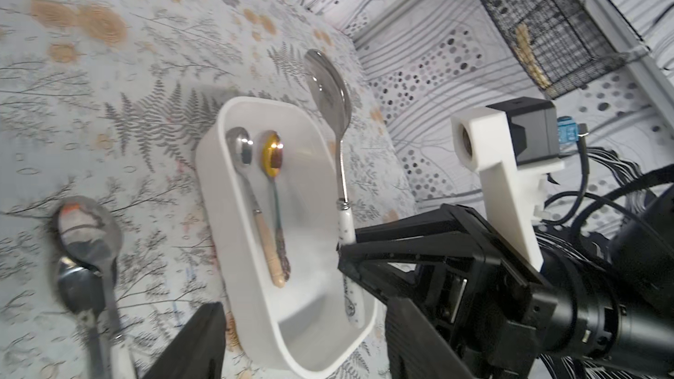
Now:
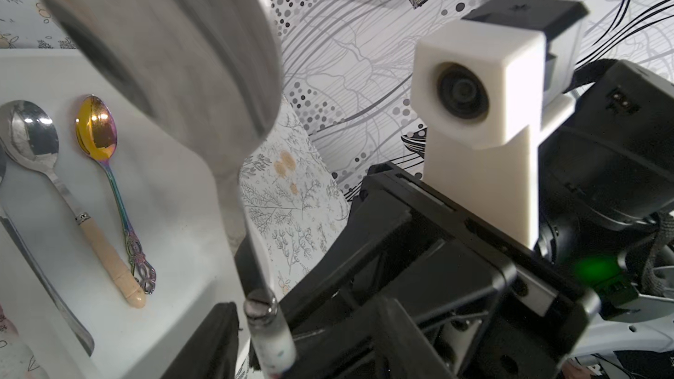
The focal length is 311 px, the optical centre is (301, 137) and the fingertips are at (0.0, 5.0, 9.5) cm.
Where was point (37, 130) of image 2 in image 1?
[245, 147]
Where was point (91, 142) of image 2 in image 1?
[268, 162]
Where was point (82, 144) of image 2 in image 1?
[263, 163]
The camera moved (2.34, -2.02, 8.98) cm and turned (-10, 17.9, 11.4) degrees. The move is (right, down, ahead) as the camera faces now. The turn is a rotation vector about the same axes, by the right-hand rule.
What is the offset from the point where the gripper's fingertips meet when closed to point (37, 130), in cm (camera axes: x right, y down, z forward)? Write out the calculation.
Same point in image 1: (245, 147)
Lens distortion: small
Without the rotation = (245, 147) rotated by (10, -17.9, -11.4) degrees = (132, 113)
Disparity in x = 132 - 37 = 95 px
Pixels from centre = 132 - 301 = -169 px
Depth = (focal length * move right - pixels from centre * move ahead) / disparity = (311 * 2.34 - (-169) * 8.98) / 95 = (727.74 - (-1517.62)) / 95 = 2245.36 / 95 = 23.6 cm
Right of the camera = (x - centre x) * depth / focal length = (37 - 301) * 23.6 / 311 = -20.0 cm
Down from the camera = (y - centre y) * depth / focal length = (130 - 137) * 23.6 / 311 = -0.5 cm
From the fingertips = (right, down, depth) - fingertips = (-20.0, -0.5, 23.6) - (0.0, 5.0, 9.5) = (-20.0, -5.5, 14.1) cm
Would the fingertips close on that exact spot? no
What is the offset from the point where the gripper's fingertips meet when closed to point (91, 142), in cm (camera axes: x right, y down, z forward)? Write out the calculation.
Same point in image 1: (268, 162)
Lens distortion: small
Without the rotation = (268, 162) rotated by (10, -17.9, -11.4) degrees = (164, 124)
Disparity in x = 164 - 91 = 73 px
Pixels from centre = 164 - 301 = -137 px
Depth = (focal length * move right - pixels from centre * move ahead) / disparity = (311 * 2.34 - (-137) * 8.98) / 73 = (727.74 - (-1230.26)) / 73 = 1958 / 73 = 26.8 cm
Right of the camera = (x - centre x) * depth / focal length = (91 - 301) * 26.8 / 311 = -18.1 cm
Down from the camera = (y - centre y) * depth / focal length = (142 - 137) * 26.8 / 311 = 0.4 cm
From the fingertips = (right, down, depth) - fingertips = (-18.1, 0.4, 26.8) - (0.0, 5.0, 9.5) = (-18.1, -4.6, 17.3) cm
Would the fingertips close on that exact spot? no
